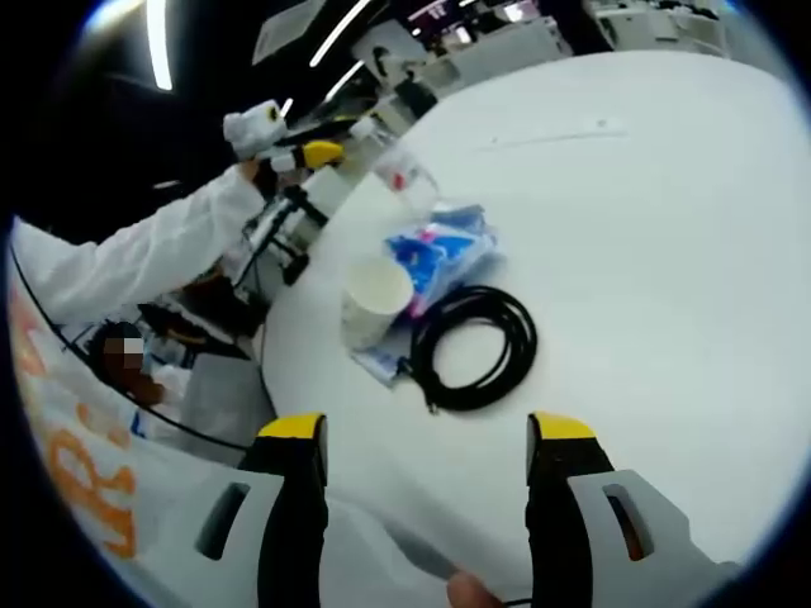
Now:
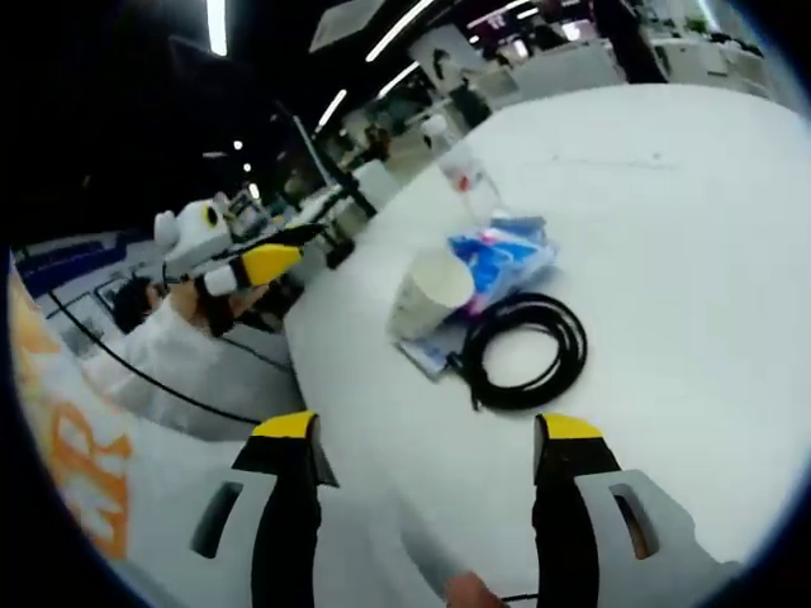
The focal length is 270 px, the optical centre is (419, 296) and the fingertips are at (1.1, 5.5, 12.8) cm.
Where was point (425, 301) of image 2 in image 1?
[363, 313]
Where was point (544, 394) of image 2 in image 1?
[497, 390]
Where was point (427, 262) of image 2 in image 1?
[361, 273]
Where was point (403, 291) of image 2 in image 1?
[344, 305]
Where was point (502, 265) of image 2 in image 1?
[438, 262]
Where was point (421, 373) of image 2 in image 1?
[376, 380]
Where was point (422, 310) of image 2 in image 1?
[363, 322]
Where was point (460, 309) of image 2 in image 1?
[402, 313]
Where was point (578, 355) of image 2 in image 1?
[527, 344]
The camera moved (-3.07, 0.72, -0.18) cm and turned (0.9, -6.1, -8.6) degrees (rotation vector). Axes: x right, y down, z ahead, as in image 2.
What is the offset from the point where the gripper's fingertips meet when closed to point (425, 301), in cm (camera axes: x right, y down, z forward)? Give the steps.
Match in image 1: (363, 313)
Lens distortion: small
With the camera's turn undone = (363, 313) rotated by (-0.9, 6.1, 8.6) degrees = (390, 311)
Disparity in x = 390 - 425 = -35 px
Pixels from centre = 390 - 419 = -29 px
Depth = (focal length · move right - pixels from centre · move ahead) / disparity = (270 · (-3.07) - (-29) · (-0.18)) / (-35) = (-828.9 - 5.22) / (-35) = -834.12 / (-35) = 23.8 cm
Right of the camera = (x - centre x) · depth / focal length = (425 - 419) · 23.8 / 270 = 0.5 cm
Down from the camera = (y - centre y) · depth / focal length = (301 - 296) · 23.8 / 270 = 0.4 cm
From the fingertips = (right, down, depth) - fingertips = (0.5, 0.4, 23.8) - (1.1, 5.5, 12.8) = (-0.6, -5.1, 11.0) cm
Is that point where the fingertips would close? no
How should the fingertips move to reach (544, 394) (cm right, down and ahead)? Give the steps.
Match in image 1: (497, 390)
Lens distortion: too large to triangulate
Estimated depth ≈ 17.8 cm
Right of the camera ≈ 9.4 cm
Down from the camera ≈ 7.4 cm
From the fingertips = (right, down, depth) - fingertips = (9.4, 7.4, 17.8) - (1.1, 5.5, 12.8) = (8.3, 1.9, 5.0) cm
Is that point where the fingertips would close? no
